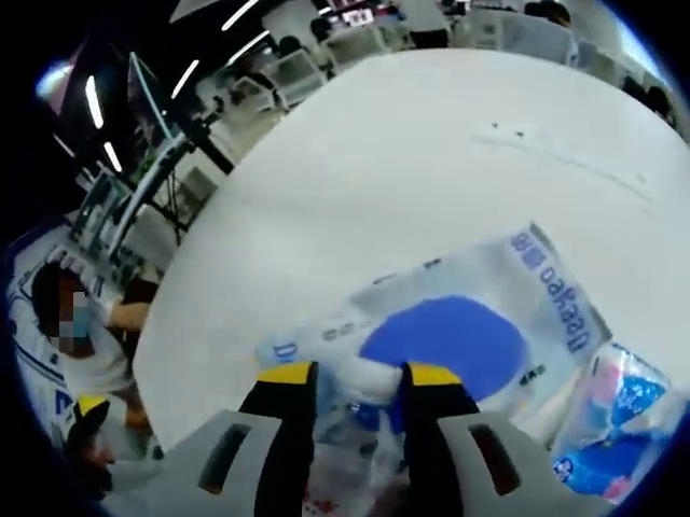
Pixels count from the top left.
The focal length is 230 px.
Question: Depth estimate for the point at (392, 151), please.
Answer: 24.1 cm

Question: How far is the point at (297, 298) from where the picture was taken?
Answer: 19.2 cm

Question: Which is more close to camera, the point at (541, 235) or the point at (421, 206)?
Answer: The point at (541, 235)

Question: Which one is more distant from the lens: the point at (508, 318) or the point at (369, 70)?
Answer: The point at (369, 70)

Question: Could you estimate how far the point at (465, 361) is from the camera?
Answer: 11.1 cm

